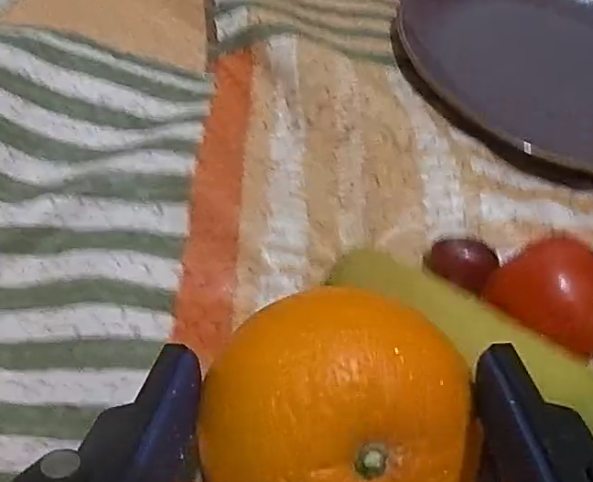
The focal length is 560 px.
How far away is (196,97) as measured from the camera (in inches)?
10.32

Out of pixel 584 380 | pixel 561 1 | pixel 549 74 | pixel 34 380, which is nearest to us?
pixel 584 380

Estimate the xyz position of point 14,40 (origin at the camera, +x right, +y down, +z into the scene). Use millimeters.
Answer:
(-134, -91, 228)

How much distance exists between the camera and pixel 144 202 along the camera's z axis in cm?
21.1

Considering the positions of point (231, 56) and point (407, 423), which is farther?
point (231, 56)

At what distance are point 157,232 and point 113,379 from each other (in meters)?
0.060

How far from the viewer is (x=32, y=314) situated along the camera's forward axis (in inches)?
7.21

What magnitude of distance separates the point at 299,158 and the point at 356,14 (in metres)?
0.126

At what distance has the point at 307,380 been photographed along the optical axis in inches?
3.55

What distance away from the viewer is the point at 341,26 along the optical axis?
30.2cm

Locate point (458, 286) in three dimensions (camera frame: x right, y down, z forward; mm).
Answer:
(58, 17, 198)

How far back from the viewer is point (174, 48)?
0.923 feet

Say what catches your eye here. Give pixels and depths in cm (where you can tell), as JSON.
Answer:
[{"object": "green-yellow banana", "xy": [523, 352]}, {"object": "large orange", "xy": [335, 426], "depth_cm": 8.8}, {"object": "patchwork quilt", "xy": [48, 168], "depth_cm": 21.6}]

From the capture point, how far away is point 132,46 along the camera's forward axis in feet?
0.891

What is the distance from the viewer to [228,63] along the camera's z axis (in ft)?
0.913

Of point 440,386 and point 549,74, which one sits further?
point 549,74

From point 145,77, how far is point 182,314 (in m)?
0.132

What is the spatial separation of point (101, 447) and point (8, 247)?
5.58 inches
